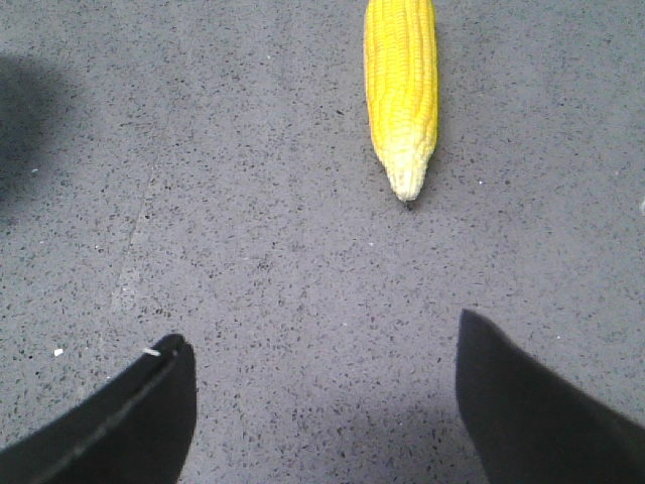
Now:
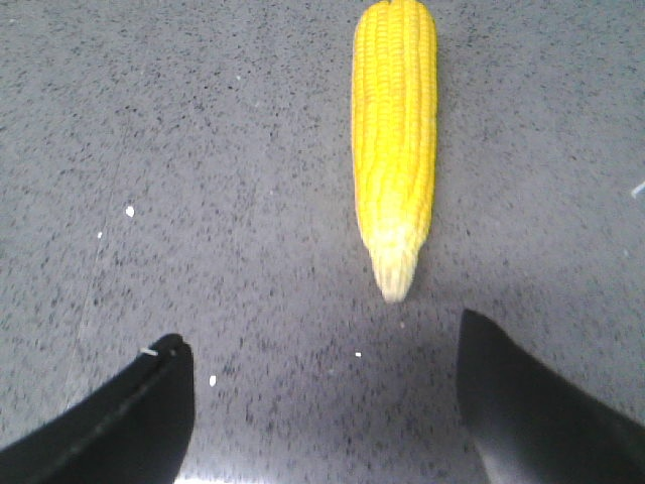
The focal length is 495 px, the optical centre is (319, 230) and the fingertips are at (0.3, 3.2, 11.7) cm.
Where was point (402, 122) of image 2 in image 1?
[408, 60]
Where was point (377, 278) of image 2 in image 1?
[391, 181]
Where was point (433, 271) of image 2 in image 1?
[442, 190]
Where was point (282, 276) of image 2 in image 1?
[308, 196]
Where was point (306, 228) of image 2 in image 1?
[329, 161]
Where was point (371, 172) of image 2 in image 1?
[382, 99]
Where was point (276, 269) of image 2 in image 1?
[303, 191]
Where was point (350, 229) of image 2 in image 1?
[367, 160]
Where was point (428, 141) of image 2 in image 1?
[431, 77]
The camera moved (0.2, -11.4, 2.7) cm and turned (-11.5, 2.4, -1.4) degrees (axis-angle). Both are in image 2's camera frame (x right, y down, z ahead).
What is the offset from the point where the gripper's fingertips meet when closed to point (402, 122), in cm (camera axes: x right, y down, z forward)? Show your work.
Same point in image 1: (408, 60)
Lens distortion: small
Without the rotation = (408, 60) rotated by (11.5, -2.4, 1.4) degrees = (400, -57)
Disparity in y = -57 - 122 = -179 px
Pixels from centre = -57 - 230 = -287 px
Depth = (focal length * move down - pixels from centre * move ahead) / disparity = (495 * (-11.4) - (-287) * 2.7) / (-179) = (-5643 - (-774.9)) / (-179) = -4868.1 / (-179) = 27.2 cm
Right of the camera = (x - centre x) * depth / focal length = (402 - 319) * 27.2 / 495 = 4.6 cm
Down from the camera = (y - centre y) * depth / focal length = (122 - 230) * 27.2 / 495 = -5.9 cm
From the fingertips = (right, down, depth) - fingertips = (4.6, -5.9, 27.2) - (0.3, 3.2, 11.7) = (4.3, -9.1, 15.5) cm
Between the fingers? no
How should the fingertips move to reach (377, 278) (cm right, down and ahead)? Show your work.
Same point in image 1: (391, 181)
Lens distortion: small
Without the rotation = (391, 181) rotated by (11.5, -2.4, 1.4) degrees = (375, 79)
Disparity in y = 79 - 278 = -199 px
Pixels from centre = 79 - 230 = -151 px
Depth = (focal length * move down - pixels from centre * move ahead) / disparity = (495 * (-11.4) - (-151) * 2.7) / (-199) = (-5643 - (-407.7)) / (-199) = -5235.3 / (-199) = 26.3 cm
Right of the camera = (x - centre x) * depth / focal length = (377 - 319) * 26.3 / 495 = 3.1 cm
Down from the camera = (y - centre y) * depth / focal length = (278 - 230) * 26.3 / 495 = 2.6 cm
From the fingertips = (right, down, depth) - fingertips = (3.1, 2.6, 26.3) - (0.3, 3.2, 11.7) = (2.8, -0.6, 14.6) cm
Between the fingers? no
